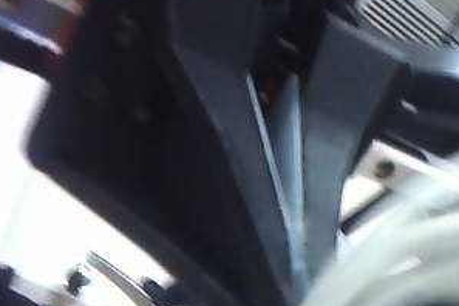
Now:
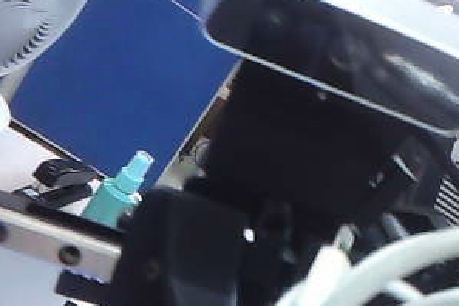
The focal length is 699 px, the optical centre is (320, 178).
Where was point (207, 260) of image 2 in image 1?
moved
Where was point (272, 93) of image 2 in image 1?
moved
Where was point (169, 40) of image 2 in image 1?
out of view
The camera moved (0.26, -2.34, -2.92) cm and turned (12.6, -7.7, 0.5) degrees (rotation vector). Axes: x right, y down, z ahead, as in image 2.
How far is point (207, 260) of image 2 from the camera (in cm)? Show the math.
Same point in image 1: it moved, so can't triangulate
Estimated depth ≈ 18.2 cm
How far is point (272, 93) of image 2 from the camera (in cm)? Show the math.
Same point in image 1: it moved, so can't triangulate
Estimated depth ≈ 19.6 cm
